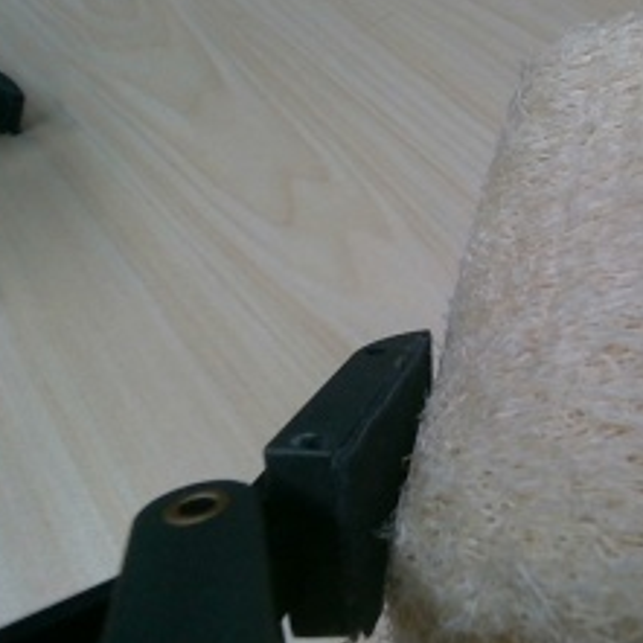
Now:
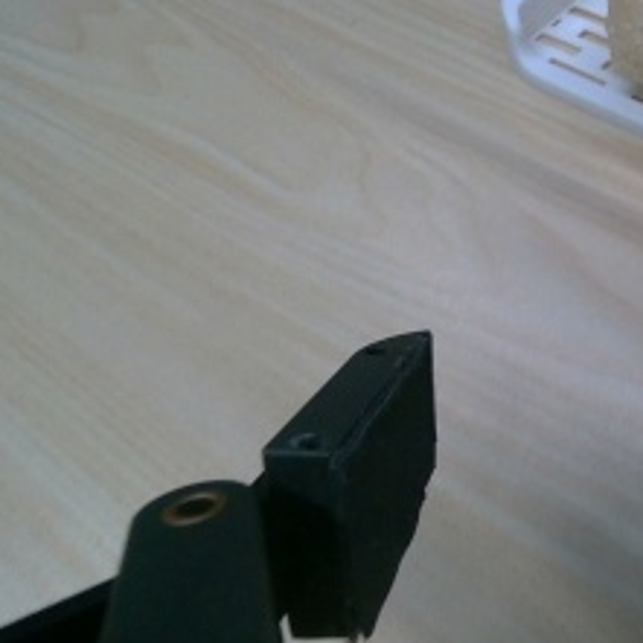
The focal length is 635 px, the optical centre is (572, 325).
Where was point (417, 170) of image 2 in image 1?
hidden
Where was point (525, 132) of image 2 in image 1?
out of view
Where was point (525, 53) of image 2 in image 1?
out of view
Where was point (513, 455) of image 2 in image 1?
out of view
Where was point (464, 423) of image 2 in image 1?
out of view
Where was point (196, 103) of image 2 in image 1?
[391, 314]
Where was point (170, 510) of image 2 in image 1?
on the gripper
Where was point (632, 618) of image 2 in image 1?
out of view
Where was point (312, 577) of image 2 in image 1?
on the gripper
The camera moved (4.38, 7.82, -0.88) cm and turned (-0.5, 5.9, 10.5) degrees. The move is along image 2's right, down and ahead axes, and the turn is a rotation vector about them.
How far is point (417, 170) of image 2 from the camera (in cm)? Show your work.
Match in image 1: hidden, so can't triangulate
Depth ≈ 18.3 cm
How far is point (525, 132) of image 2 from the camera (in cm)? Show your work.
Match in image 1: out of view, so can't triangulate
Depth ≈ 18.9 cm
